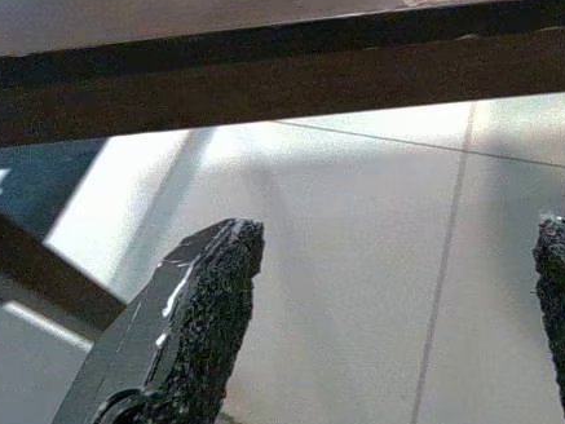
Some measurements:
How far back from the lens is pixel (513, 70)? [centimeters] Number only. 20.1
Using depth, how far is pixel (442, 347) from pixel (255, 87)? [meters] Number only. 0.719
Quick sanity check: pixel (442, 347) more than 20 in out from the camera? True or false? True.
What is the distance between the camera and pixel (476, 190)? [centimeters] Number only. 94.6
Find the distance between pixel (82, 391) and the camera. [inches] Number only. 2.9
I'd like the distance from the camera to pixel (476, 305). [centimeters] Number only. 84.7
